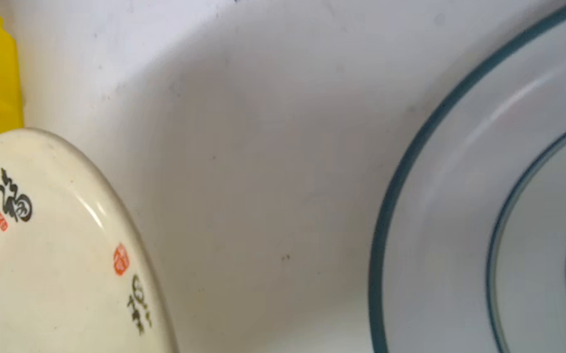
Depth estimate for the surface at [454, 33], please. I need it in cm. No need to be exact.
18
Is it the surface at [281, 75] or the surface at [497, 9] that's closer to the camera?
surface at [497, 9]
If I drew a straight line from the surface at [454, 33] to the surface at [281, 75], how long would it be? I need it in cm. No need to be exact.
7
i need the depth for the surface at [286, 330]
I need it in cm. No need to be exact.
18
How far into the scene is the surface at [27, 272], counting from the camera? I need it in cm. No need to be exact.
14
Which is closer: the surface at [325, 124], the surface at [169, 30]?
surface at [325, 124]
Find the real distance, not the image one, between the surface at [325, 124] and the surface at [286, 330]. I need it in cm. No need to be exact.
9
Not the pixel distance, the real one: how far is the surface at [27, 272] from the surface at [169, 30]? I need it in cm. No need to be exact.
17
